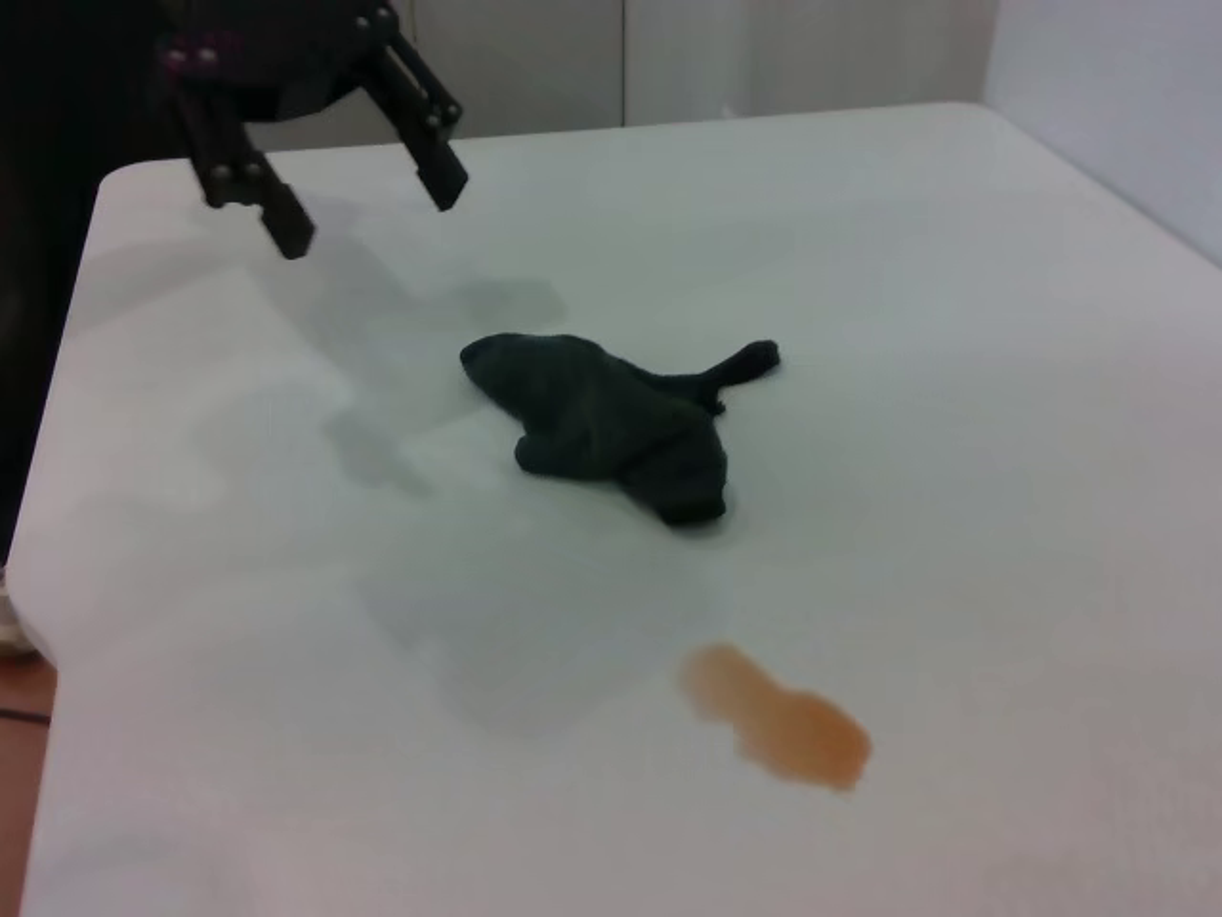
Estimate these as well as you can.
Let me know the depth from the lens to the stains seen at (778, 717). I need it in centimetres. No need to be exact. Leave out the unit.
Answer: 37
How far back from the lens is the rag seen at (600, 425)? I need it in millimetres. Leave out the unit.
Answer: 450
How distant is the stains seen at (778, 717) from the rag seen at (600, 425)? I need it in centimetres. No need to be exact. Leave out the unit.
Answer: 14
